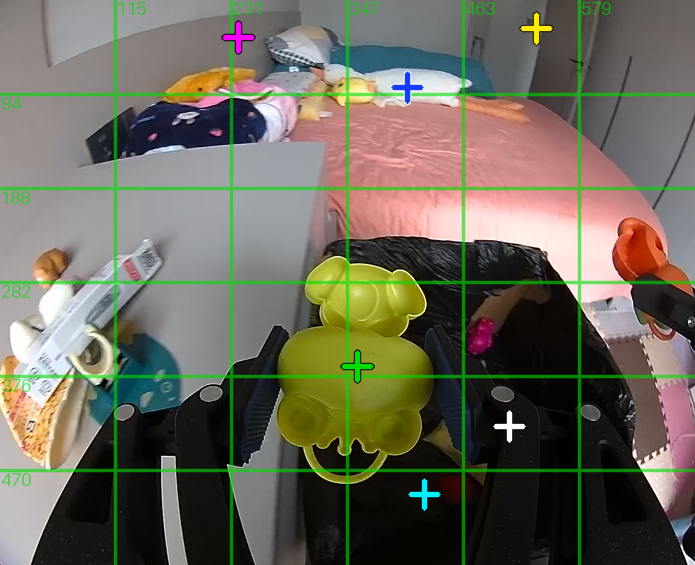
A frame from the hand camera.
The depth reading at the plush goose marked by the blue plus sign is 1278 millimetres.
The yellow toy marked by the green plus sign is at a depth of 92 millimetres.
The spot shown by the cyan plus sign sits 346 millimetres from the camera.
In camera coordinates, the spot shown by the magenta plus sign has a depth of 969 millimetres.
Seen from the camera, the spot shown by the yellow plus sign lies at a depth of 2342 millimetres.
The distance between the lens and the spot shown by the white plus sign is 62 millimetres.
